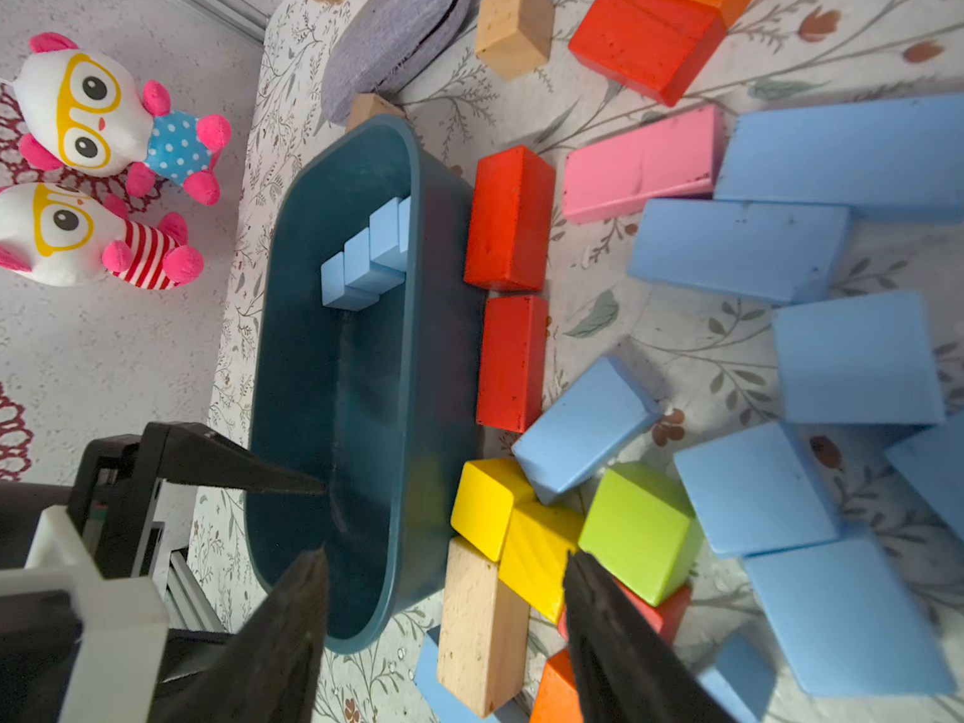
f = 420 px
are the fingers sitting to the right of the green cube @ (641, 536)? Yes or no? no
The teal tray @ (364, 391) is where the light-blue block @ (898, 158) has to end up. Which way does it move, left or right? left
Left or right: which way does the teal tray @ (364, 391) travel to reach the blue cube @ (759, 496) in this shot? right
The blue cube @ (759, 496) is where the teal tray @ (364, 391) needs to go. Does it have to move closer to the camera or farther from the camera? closer
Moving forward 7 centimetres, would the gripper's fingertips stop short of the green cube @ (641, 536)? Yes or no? no
